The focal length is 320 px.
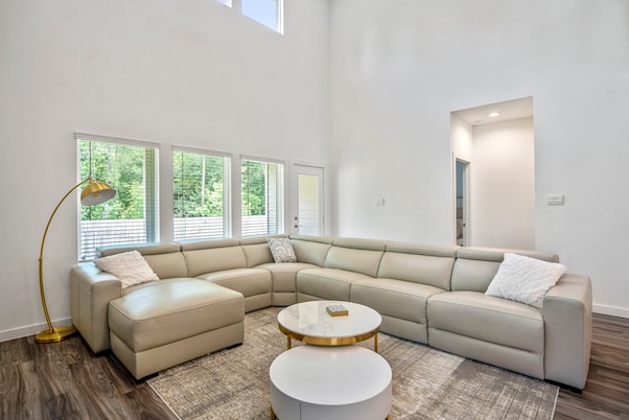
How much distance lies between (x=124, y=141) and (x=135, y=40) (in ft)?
4.20

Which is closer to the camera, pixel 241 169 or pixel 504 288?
pixel 504 288

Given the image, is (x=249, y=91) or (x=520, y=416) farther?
(x=249, y=91)

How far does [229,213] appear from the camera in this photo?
493cm

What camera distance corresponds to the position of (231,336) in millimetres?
2791

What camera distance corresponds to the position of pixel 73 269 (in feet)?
10.5

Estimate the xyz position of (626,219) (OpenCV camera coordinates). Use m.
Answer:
(3.48, 0.11, 3.54)

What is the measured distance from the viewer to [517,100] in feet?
14.2

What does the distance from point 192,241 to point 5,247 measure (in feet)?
5.90

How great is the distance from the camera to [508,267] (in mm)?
2693

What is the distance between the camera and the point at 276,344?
2.88 m

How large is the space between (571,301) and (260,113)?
15.6ft

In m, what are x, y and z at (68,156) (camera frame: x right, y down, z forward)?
(-2.67, -0.58, 3.41)

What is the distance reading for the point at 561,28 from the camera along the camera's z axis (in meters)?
3.93

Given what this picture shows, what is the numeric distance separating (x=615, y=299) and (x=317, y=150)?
16.2 feet

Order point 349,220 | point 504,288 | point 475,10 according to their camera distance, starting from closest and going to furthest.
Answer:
point 504,288
point 475,10
point 349,220

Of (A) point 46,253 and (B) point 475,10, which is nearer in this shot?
(A) point 46,253

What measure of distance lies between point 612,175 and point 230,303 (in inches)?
173

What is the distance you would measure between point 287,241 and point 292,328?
105 inches

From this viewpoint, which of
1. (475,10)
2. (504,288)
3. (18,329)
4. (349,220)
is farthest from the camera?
(349,220)

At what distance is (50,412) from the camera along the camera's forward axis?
194 cm

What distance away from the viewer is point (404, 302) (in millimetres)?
2913

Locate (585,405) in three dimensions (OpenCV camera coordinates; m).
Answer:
(1.68, 1.22, 1.95)
